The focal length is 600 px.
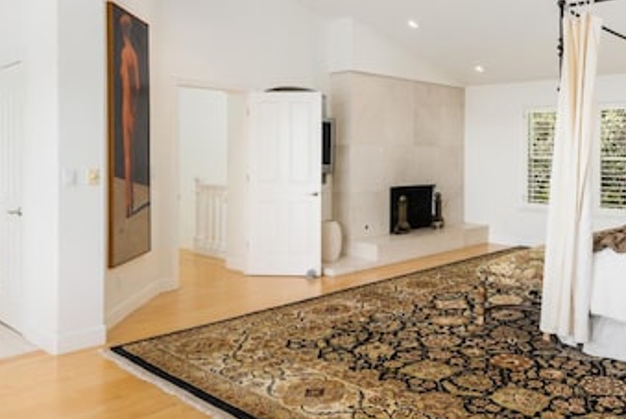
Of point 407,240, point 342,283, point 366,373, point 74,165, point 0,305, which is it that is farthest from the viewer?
point 407,240

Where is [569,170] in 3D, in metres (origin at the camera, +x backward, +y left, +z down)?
(-3.81, -1.72, -0.25)

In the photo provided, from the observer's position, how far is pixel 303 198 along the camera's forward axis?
6.66 meters

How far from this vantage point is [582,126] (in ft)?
12.3

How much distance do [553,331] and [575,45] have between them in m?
1.98

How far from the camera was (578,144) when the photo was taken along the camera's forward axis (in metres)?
3.77

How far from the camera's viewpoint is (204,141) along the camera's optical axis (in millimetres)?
8584

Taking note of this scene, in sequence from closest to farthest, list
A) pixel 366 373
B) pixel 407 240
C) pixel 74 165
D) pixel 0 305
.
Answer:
1. pixel 366 373
2. pixel 74 165
3. pixel 0 305
4. pixel 407 240

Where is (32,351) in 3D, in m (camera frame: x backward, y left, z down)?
(-4.57, 1.84, 0.94)

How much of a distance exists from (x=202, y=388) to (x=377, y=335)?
1.34m

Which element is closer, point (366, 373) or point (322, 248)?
point (366, 373)

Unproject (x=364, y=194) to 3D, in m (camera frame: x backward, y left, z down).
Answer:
(-7.48, -0.66, -0.19)

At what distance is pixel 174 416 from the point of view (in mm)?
3363

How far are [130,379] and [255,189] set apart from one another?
10.0 feet

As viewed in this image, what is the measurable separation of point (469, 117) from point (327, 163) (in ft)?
9.23

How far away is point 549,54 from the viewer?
22.2 feet

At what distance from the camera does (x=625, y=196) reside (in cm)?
716

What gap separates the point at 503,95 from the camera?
8.32 metres

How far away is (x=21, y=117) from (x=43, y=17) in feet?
2.63

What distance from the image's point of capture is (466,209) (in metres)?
8.97

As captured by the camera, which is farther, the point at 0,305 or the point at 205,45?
the point at 205,45

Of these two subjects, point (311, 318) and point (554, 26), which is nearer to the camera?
point (311, 318)

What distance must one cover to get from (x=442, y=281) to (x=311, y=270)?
4.71 ft
